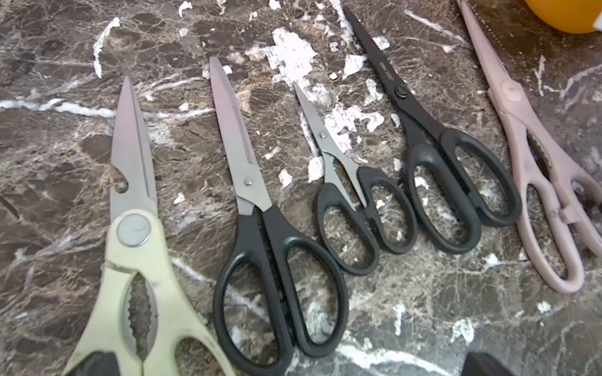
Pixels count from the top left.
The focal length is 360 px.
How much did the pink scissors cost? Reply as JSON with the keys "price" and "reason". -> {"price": null, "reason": "The photo doesn't show what the pink scissors cost."}
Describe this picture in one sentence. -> Five pairs of scissors in various colours and sizes are laid out in a row on a brown, marble-patterned surface with white veins and patches.
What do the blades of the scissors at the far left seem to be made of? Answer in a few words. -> Shiny metal, probably steel
The spot at column 141, row 269 to the surface at column 580, row 132, how far? Report lengths in centimetres. No need to be exact. -> 31 centimeters
